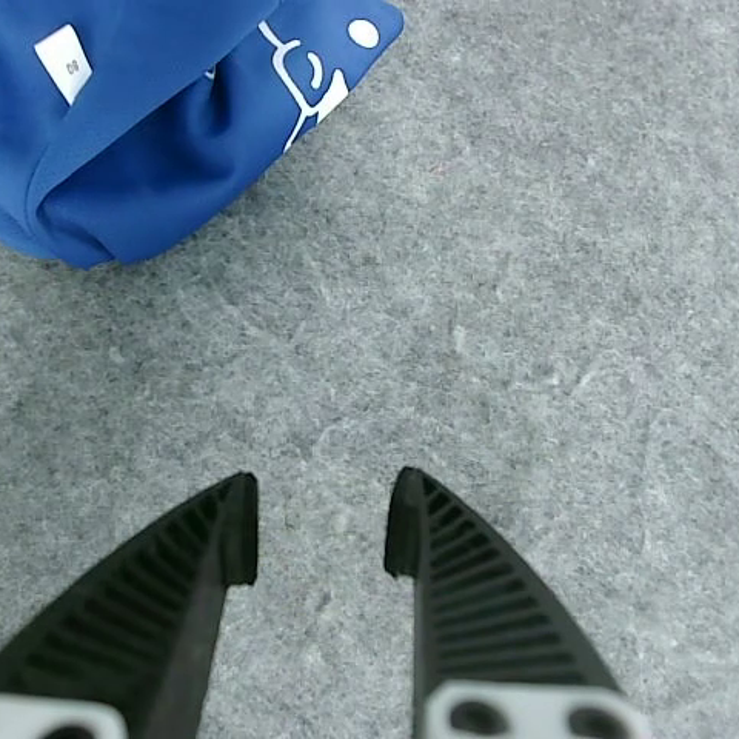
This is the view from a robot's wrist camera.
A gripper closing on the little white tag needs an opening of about 0.011 m.
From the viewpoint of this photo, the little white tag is 0.194 m away.
